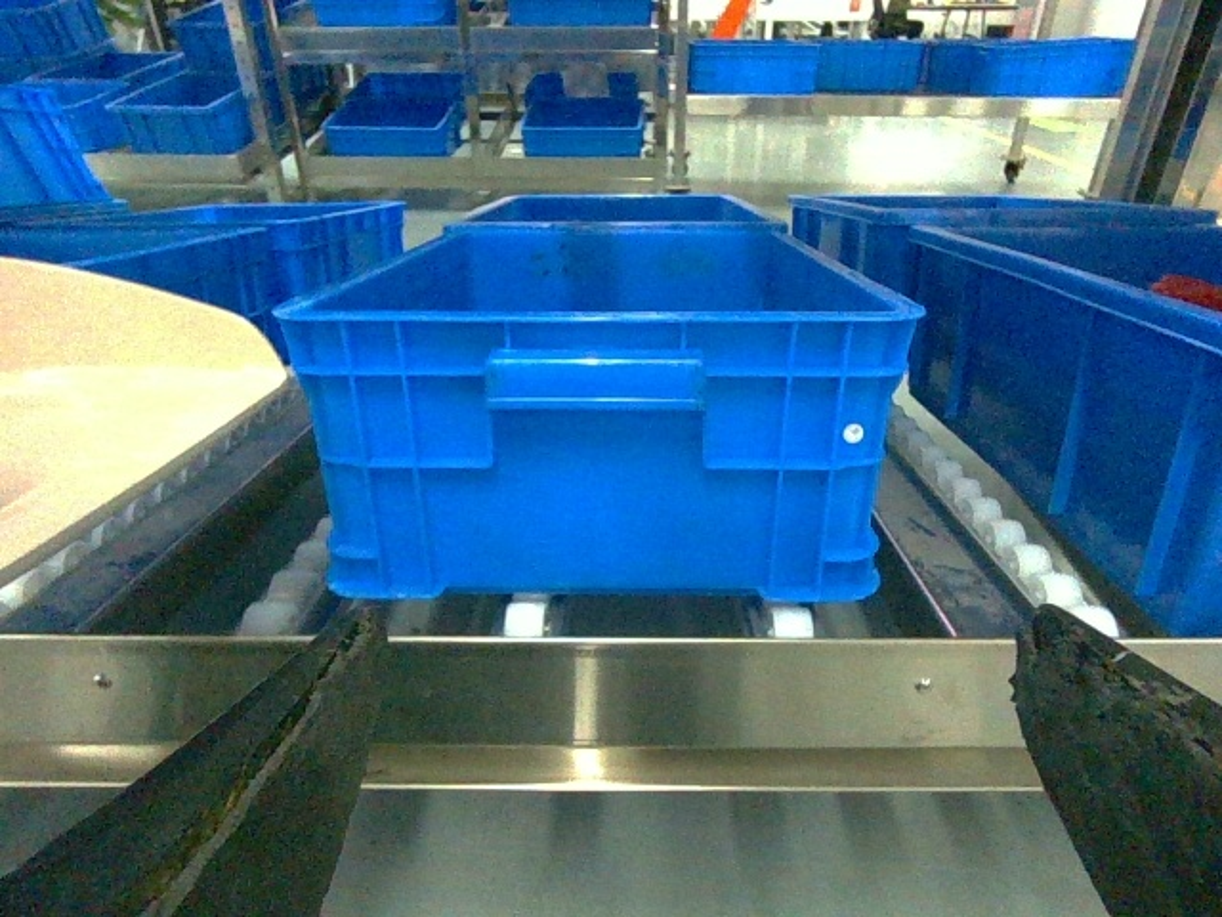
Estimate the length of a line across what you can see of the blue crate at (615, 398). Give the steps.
True span ≈ 29.4 cm
Opposite edges: (307, 396), (889, 401)
Span in pixels = √((889 − 307)² + (401 − 396)²) = 582 px
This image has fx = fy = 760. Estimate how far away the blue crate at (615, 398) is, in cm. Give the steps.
Distance = focal length × true span / span in pixels = 760 × 29.4 / 582 = 38.4 cm
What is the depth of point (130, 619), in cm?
41.2
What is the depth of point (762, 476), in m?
0.398
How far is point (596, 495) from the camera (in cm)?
40.4
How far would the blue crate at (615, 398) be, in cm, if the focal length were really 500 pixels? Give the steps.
Distance = focal length × true span / span in pixels = 500 × 29.4 / 582 = 25.3 cm
